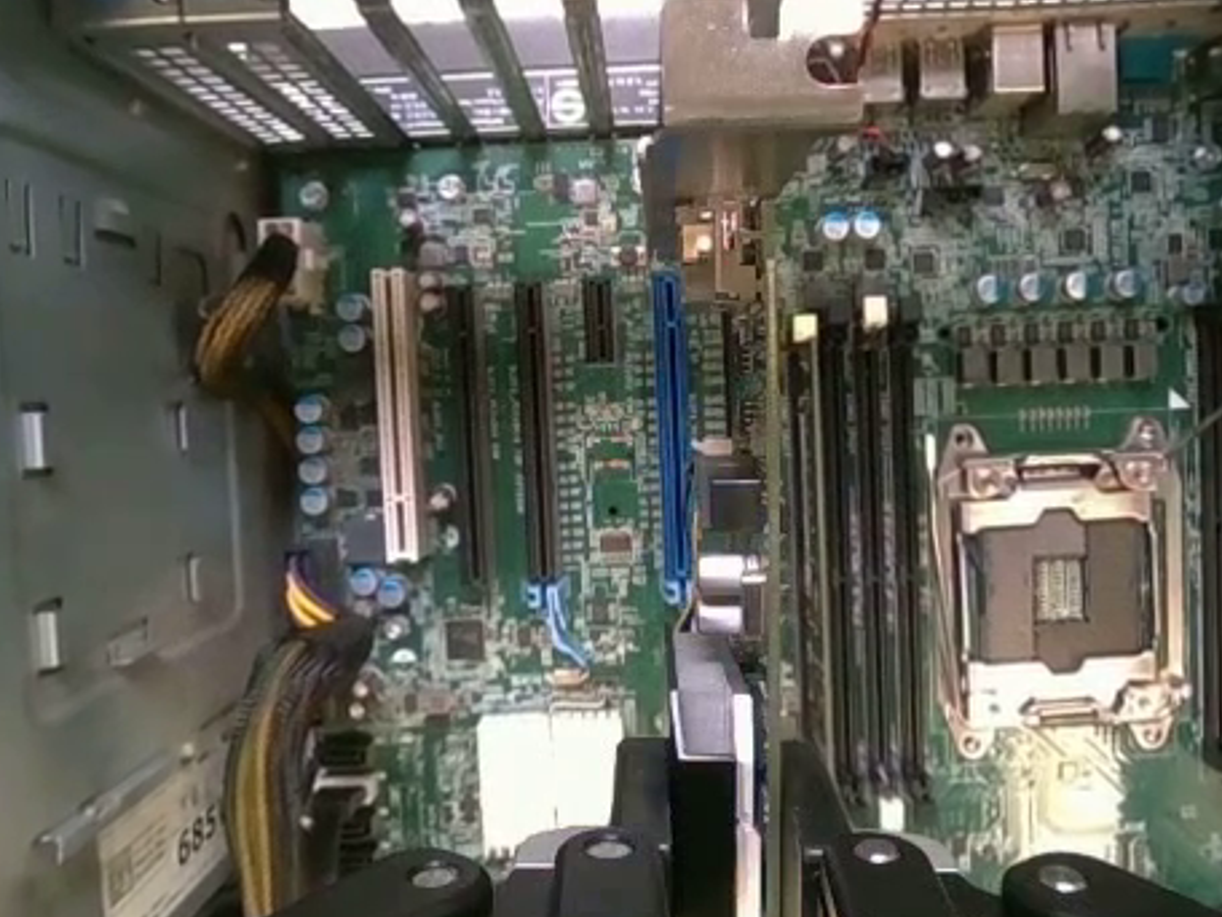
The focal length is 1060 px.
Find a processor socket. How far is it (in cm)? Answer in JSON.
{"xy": [1062, 545], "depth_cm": 31.8}
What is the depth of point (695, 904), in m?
0.149
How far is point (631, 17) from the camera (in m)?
0.225
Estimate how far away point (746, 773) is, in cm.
14.7
